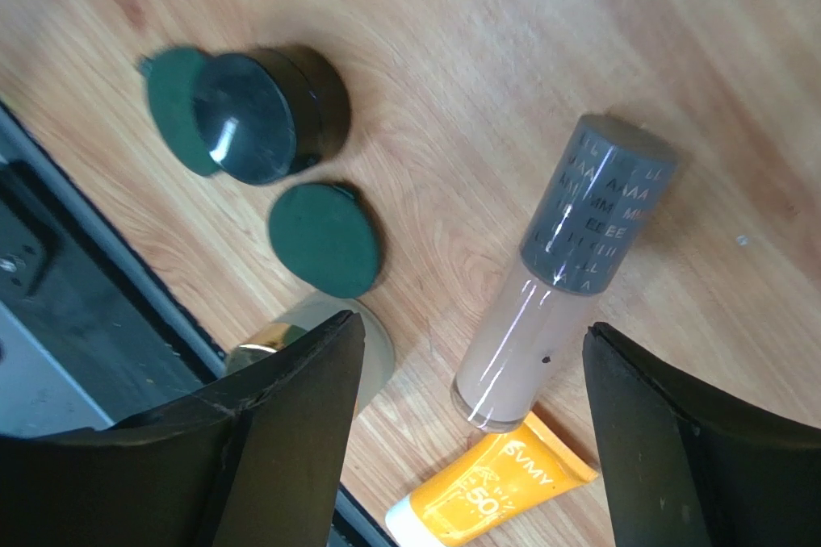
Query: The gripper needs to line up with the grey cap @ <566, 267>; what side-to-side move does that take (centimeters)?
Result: right by 2.8 cm
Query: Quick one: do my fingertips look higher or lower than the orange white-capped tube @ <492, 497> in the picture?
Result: higher
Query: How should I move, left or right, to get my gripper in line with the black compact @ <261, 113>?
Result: left
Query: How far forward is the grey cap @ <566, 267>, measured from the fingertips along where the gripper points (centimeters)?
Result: 1.7 cm
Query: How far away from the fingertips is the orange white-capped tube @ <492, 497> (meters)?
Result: 0.115 m
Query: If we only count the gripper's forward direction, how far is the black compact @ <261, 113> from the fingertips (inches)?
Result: 2.6 in
